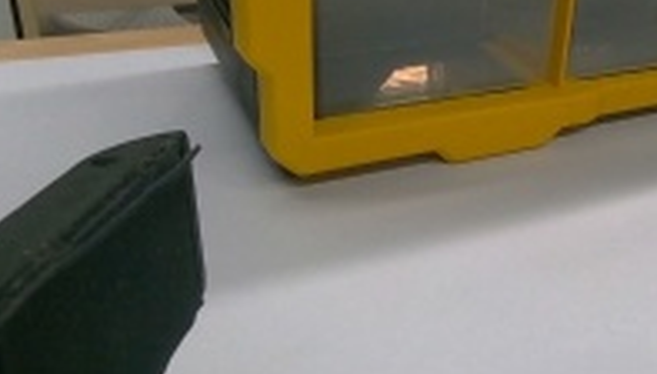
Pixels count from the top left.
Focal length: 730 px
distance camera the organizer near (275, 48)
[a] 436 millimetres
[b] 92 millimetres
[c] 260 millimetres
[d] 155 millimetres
[c] 260 millimetres
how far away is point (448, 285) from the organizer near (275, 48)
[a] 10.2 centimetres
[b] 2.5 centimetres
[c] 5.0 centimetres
[a] 10.2 centimetres
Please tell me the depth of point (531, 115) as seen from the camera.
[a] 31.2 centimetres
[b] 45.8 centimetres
[a] 31.2 centimetres
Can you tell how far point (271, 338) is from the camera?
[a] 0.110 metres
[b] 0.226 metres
[b] 0.226 metres
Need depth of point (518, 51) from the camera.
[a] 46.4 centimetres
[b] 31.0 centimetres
[b] 31.0 centimetres
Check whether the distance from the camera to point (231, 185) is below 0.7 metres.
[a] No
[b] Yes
[b] Yes
